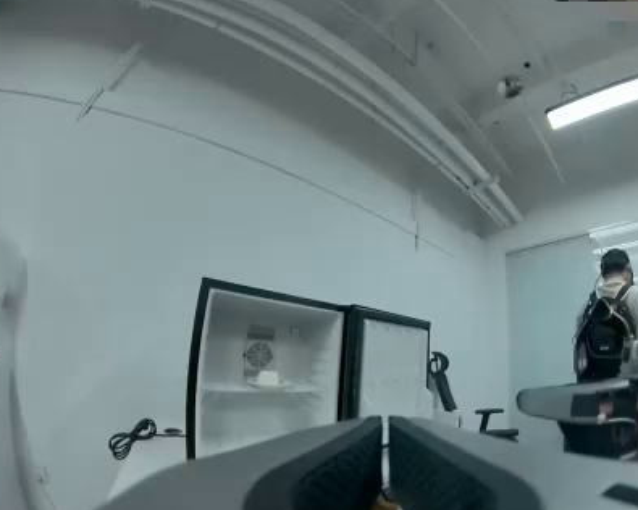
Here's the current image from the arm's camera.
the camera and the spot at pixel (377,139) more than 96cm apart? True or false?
True.
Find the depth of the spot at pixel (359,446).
About 8cm.
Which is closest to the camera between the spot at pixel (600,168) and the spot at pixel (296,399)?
The spot at pixel (296,399).
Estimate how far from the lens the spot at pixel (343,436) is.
About 8cm.
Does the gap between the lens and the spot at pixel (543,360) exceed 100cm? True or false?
True.
